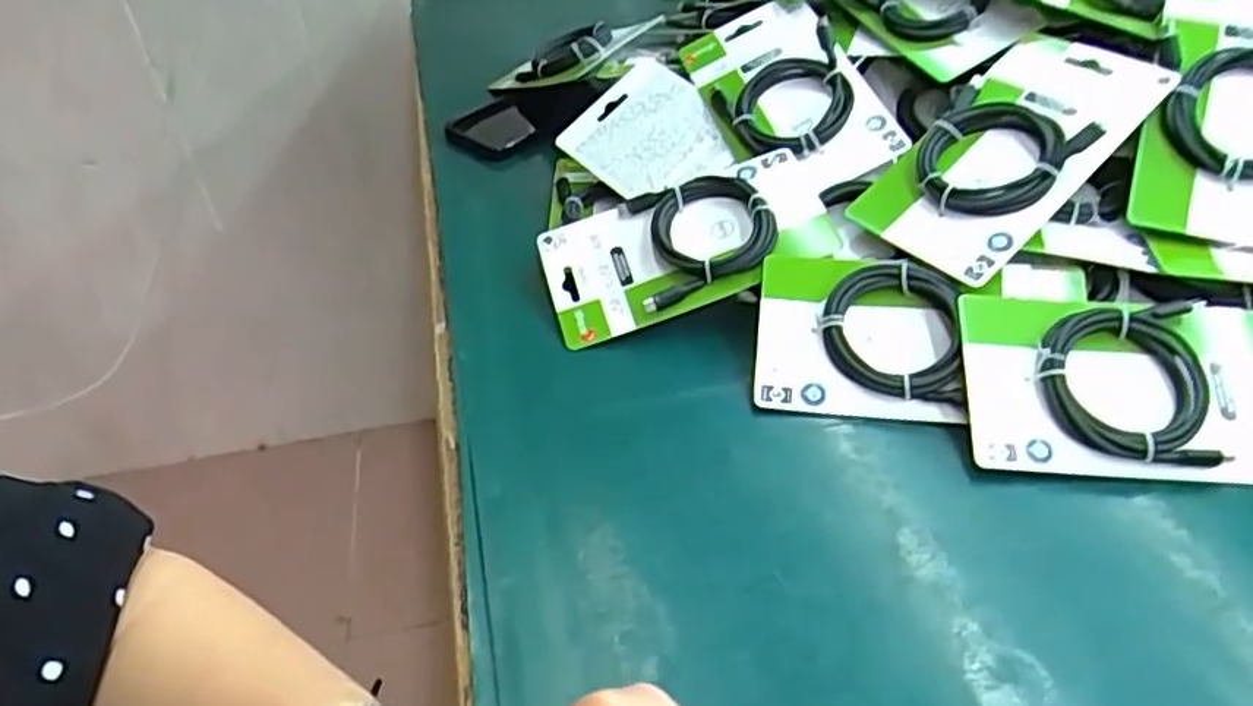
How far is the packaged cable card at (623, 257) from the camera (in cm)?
54.9
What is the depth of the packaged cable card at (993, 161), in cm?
51.4
